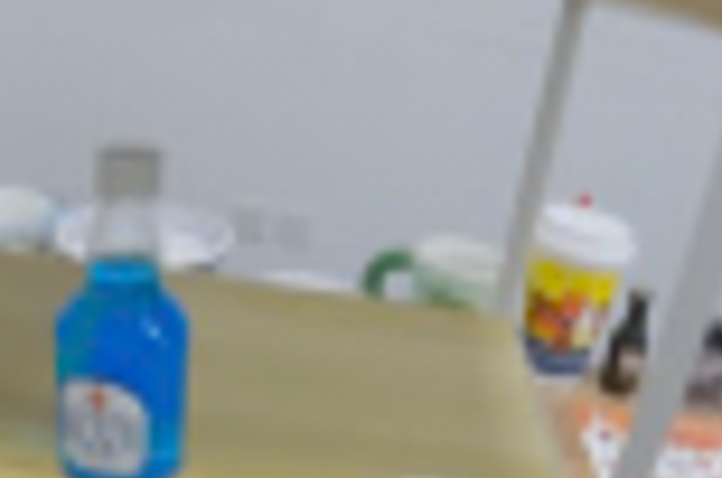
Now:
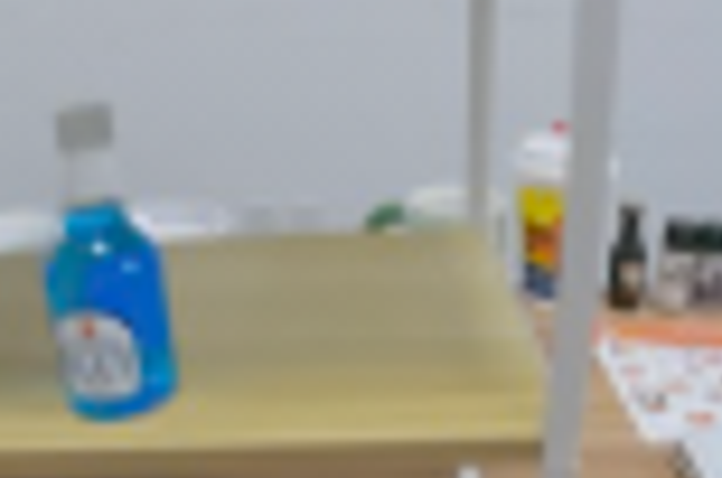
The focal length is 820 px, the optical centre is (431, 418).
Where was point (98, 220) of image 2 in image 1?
[126, 277]
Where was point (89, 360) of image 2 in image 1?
[91, 430]
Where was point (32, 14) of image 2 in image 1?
out of view
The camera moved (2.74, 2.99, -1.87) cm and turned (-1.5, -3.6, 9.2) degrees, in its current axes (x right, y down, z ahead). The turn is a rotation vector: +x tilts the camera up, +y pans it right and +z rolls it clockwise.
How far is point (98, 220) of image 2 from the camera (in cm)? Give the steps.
In image 1: (126, 277)
Lens distortion: too large to triangulate
Depth by eye ≈ 23.1 cm
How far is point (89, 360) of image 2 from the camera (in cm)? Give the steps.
In image 1: (91, 430)
Lens distortion: too large to triangulate
Depth by eye ≈ 24.2 cm
